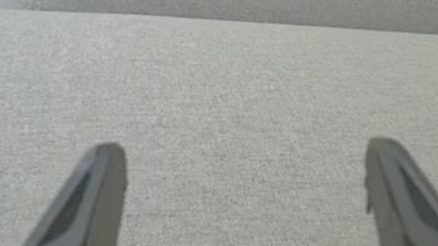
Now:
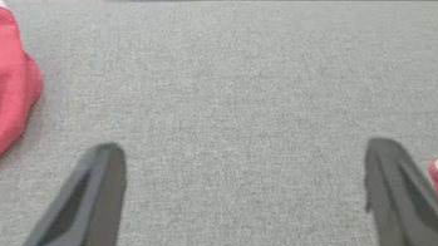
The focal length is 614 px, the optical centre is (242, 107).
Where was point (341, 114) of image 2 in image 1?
[259, 184]
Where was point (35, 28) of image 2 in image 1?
out of view
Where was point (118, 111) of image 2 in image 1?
out of view
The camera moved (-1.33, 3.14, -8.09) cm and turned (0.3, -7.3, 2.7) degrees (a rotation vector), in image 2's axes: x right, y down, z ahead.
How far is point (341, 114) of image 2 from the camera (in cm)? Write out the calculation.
Match in image 1: (259, 184)
Lens distortion: small
Without the rotation = (259, 184) rotated by (-0.3, 7.3, -2.7) degrees = (342, 185)
Shift in y = 185 - 114 = 71 px
Pixels from centre = 185 - 107 = 78 px
Depth = (focal length * move down - pixels from centre * move ahead) / shift = (614 * 3.14 - 78 * (-8.09)) / 71 = (1927.96 - (-631.02)) / 71 = 2558.98 / 71 = 36.0 cm
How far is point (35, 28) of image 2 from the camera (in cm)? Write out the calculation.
Match in image 1: out of view, so can't triangulate
Depth: about 45.6 cm
